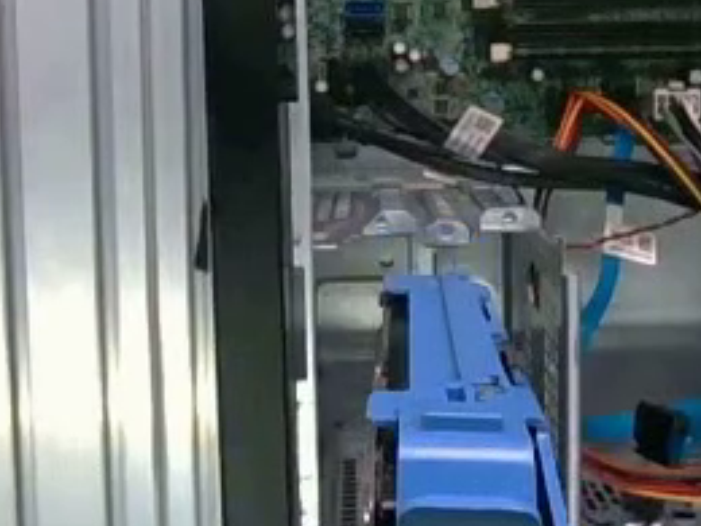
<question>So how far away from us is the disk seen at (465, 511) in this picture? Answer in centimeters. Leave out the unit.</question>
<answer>12.5</answer>
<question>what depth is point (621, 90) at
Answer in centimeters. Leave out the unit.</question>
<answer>42.4</answer>
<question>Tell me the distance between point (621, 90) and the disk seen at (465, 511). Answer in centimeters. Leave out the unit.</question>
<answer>32.9</answer>
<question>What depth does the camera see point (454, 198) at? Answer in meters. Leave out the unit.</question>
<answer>0.377</answer>
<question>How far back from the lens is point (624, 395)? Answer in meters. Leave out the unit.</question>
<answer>0.474</answer>
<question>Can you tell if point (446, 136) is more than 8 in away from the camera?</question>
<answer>yes</answer>
